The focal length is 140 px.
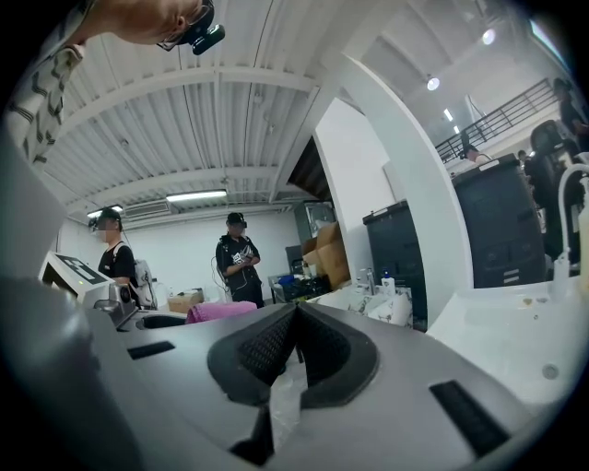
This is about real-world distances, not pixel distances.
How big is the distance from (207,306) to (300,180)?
306.7cm

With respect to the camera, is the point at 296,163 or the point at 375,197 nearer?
the point at 375,197

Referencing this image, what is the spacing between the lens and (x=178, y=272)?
281.3 cm

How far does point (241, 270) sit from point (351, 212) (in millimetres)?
1372

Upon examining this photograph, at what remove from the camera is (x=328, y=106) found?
1250mm

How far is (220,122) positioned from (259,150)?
0.80 meters

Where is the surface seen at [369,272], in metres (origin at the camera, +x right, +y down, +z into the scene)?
(0.467, 0.232, 0.799)

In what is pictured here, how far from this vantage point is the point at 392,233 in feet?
3.20

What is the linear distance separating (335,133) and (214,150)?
1.88m

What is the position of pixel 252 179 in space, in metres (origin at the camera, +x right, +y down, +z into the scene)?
(-0.929, -1.232, 2.870)

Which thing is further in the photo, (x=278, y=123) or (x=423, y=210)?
(x=278, y=123)

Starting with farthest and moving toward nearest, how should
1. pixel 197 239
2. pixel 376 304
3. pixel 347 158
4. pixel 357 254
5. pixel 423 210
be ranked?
pixel 197 239
pixel 347 158
pixel 357 254
pixel 376 304
pixel 423 210

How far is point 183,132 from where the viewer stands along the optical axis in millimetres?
1311

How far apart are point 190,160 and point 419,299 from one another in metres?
3.34

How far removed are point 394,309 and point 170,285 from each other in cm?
419.6

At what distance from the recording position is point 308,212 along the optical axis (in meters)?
2.28

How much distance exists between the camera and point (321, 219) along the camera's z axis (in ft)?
7.65

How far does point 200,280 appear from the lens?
298.9 centimetres

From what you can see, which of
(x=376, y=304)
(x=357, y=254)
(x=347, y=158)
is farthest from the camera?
(x=347, y=158)

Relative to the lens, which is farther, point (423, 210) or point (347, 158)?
point (347, 158)

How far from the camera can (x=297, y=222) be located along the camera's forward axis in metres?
2.64

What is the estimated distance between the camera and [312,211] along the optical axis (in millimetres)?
2311

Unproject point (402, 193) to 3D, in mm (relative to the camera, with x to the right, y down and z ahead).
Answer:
(1565, -615, 1686)
